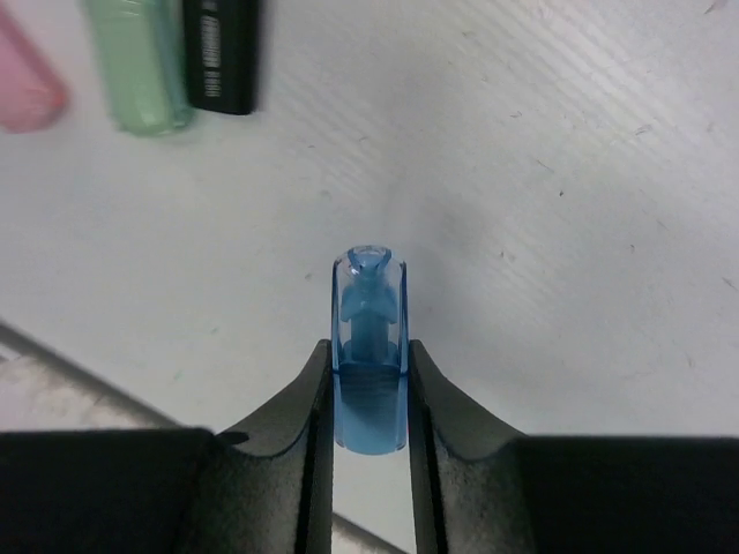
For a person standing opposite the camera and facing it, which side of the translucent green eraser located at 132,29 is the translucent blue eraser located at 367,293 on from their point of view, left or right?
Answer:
left
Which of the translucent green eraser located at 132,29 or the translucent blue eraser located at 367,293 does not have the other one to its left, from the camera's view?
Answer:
the translucent green eraser
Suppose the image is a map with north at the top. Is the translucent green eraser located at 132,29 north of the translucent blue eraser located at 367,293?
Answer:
yes
